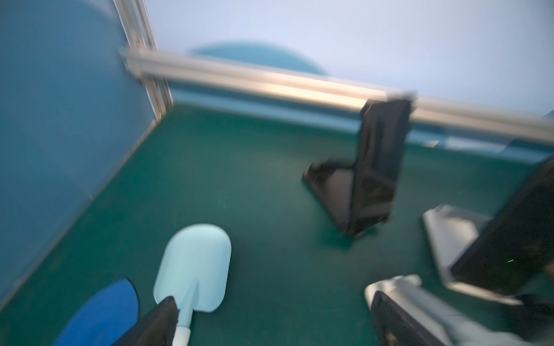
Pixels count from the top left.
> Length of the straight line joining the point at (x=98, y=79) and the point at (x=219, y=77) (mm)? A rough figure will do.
184 millimeters.
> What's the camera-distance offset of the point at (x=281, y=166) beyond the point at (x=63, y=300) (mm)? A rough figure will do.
153 millimeters.
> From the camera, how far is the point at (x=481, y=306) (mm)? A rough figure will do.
229 millimeters.
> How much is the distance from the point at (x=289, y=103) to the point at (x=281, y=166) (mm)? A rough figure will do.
142 millimeters.
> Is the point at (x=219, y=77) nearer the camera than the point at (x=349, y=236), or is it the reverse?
The point at (x=349, y=236).
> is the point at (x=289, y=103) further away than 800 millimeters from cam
No.
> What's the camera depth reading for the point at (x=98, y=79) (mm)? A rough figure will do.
303 millimeters.
